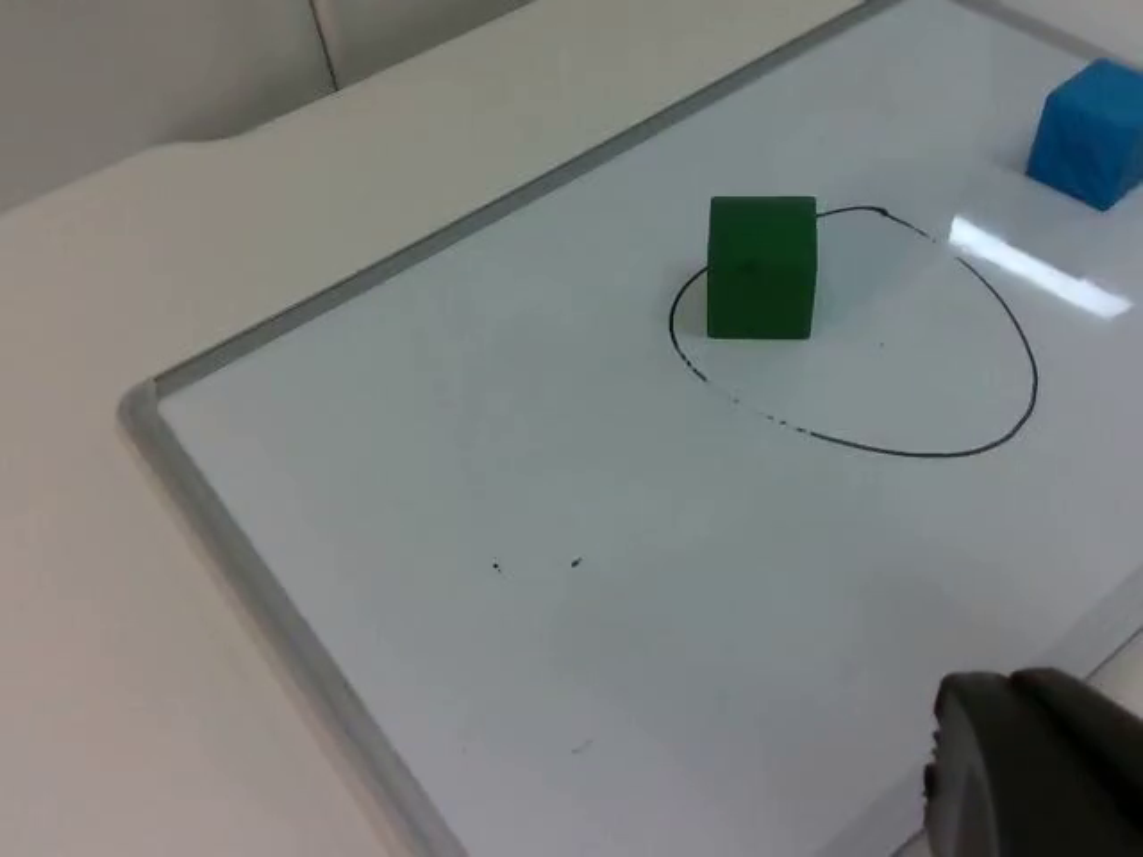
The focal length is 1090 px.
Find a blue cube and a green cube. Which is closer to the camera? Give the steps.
Blue cube: at (1090, 131), depth ~ 55.9 cm
Green cube: at (761, 268), depth ~ 50.6 cm
Comparison: 50.6 < 55.9
Closer: green cube
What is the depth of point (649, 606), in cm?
44.4
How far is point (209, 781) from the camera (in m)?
0.41
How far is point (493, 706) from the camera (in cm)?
42.1
